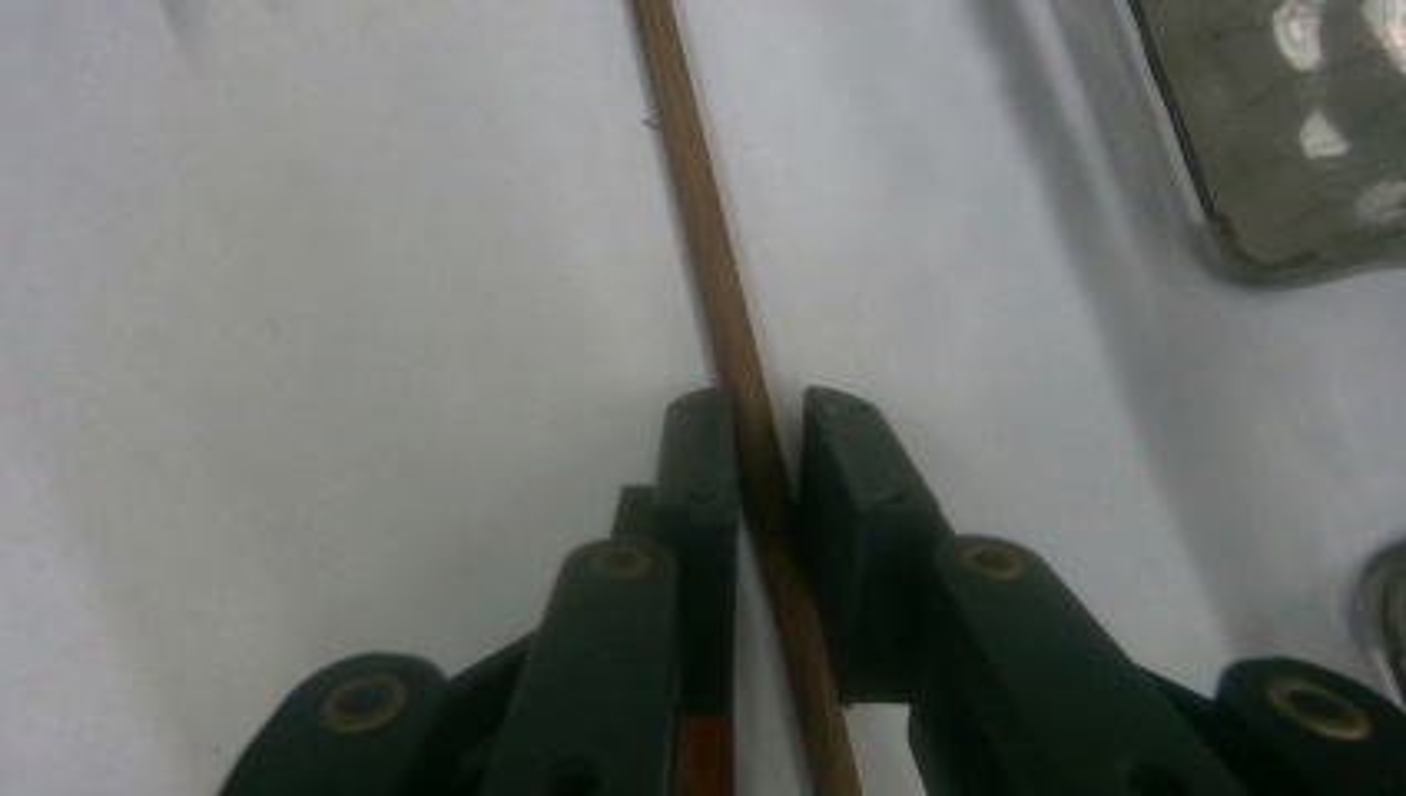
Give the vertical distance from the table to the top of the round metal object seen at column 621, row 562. Approximately 0.040 meters
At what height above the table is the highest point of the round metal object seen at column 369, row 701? Approximately 0.051 meters
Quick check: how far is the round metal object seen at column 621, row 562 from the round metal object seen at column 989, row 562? Approximately 0.036 meters
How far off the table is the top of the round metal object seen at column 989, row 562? Approximately 0.043 meters
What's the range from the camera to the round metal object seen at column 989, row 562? Approximately 0.070 meters
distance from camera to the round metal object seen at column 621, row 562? Approximately 0.072 meters
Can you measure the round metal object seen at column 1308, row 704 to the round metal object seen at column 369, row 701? Approximately 0.079 meters
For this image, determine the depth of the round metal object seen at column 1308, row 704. Approximately 0.060 meters
